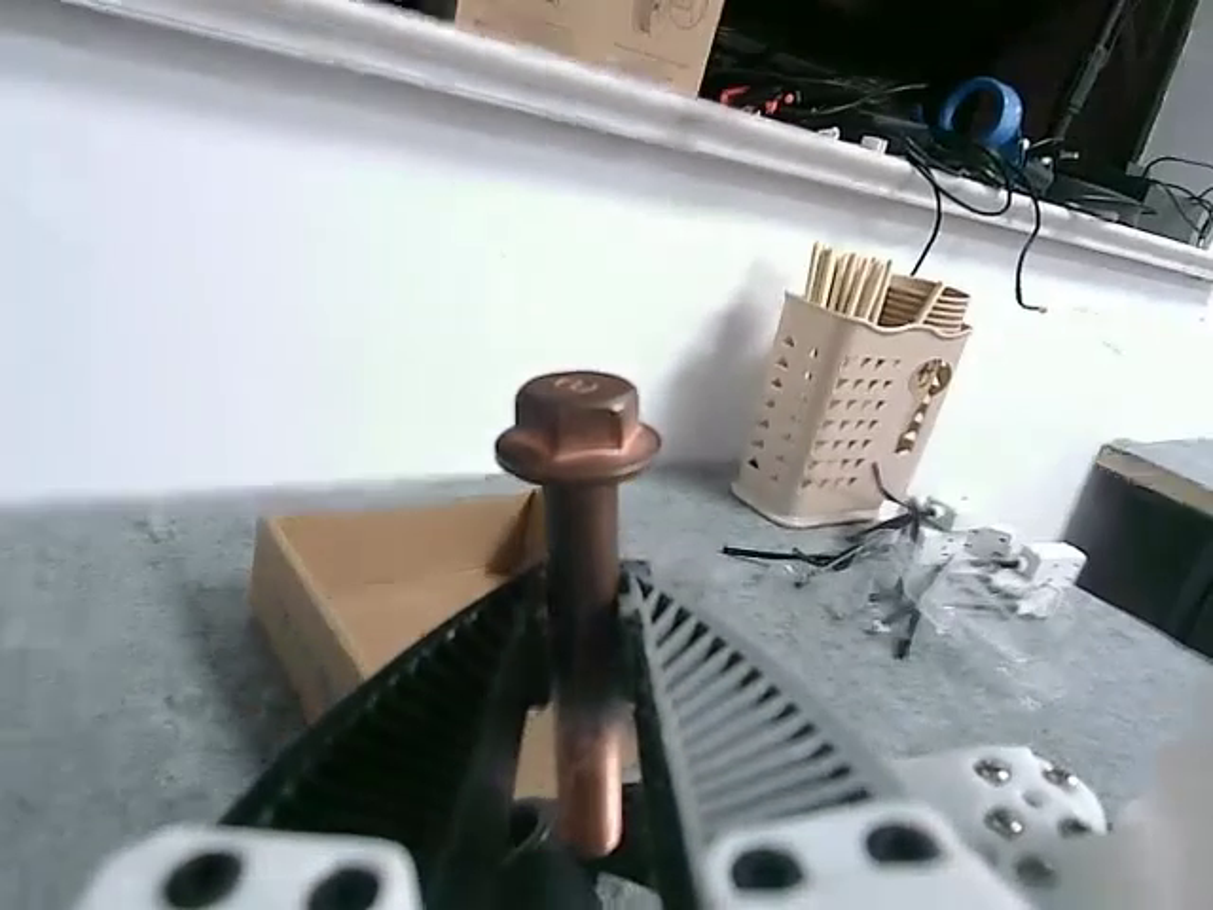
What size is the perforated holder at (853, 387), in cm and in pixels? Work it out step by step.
Physical span ≈ 16.0 cm
Edge pixels: (819, 524), (874, 327)
Apparent span = √((874 − 819)² + (524 − 327)²) = 205 px
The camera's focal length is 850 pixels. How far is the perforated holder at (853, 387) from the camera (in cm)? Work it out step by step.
Depth = focal length × physical span ÷ apparent span = 850 × 16.0 ÷ 205 = 66.3 cm
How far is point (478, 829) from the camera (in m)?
0.089
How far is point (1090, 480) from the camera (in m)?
1.244
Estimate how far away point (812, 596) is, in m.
0.546
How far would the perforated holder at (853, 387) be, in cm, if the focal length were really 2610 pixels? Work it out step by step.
Depth = focal length × physical span ÷ apparent span = 2610 × 16.0 ÷ 205 = 203.7 cm
